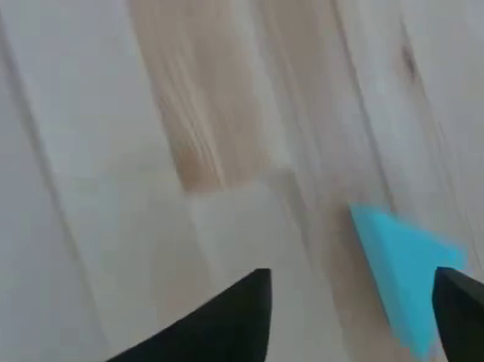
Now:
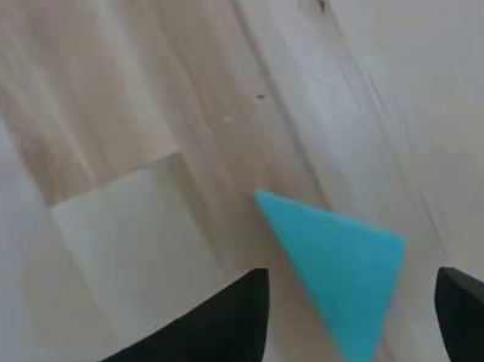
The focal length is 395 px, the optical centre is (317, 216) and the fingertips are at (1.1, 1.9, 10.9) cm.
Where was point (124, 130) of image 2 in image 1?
[253, 147]
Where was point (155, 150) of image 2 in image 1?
[274, 164]
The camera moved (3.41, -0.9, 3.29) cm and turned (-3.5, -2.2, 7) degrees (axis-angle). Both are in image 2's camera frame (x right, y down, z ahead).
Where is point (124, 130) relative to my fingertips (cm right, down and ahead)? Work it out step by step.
Match in image 1: (253, 147)
Lens distortion: small
With the camera's turn undone = (253, 147) rotated by (3.5, 2.2, -7) degrees = (258, 130)
Disparity in x = 258 - 124 = 134 px
Pixels from centre = 258 - 317 = -59 px
Depth = (focal length * move right - pixels from centre * move ahead) / disparity = (395 * 3.41 - (-59) * 3.29) / 134 = (1346.95 - (-194.11)) / 134 = 1541.06 / 134 = 11.5 cm
Right of the camera = (x - centre x) * depth / focal length = (124 - 317) * 11.5 / 395 = -5.6 cm
Down from the camera = (y - centre y) * depth / focal length = (130 - 216) * 11.5 / 395 = -2.5 cm
Offset = (right, down, depth) - fingertips = (-5.6, -2.5, 11.5) - (1.1, 1.9, 10.9) = (-6.7, -4.4, 0.6) cm
Between the fingers? no
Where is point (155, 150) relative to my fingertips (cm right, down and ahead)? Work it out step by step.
Match in image 1: (274, 164)
Lens distortion: small
With the camera's turn undone = (274, 164) rotated by (3.5, 2.2, -7) degrees = (281, 144)
Disparity in x = 281 - 155 = 126 px
Pixels from centre = 281 - 317 = -36 px
Depth = (focal length * move right - pixels from centre * move ahead) / disparity = (395 * 3.41 - (-36) * 3.29) / 126 = (1346.95 - (-118.44)) / 126 = 1465.39 / 126 = 11.6 cm
Right of the camera = (x - centre x) * depth / focal length = (155 - 317) * 11.6 / 395 = -4.8 cm
Down from the camera = (y - centre y) * depth / focal length = (150 - 216) * 11.6 / 395 = -1.9 cm
Offset = (right, down, depth) - fingertips = (-4.8, -1.9, 11.6) - (1.1, 1.9, 10.9) = (-5.9, -3.8, 0.7) cm
Between the fingers? no
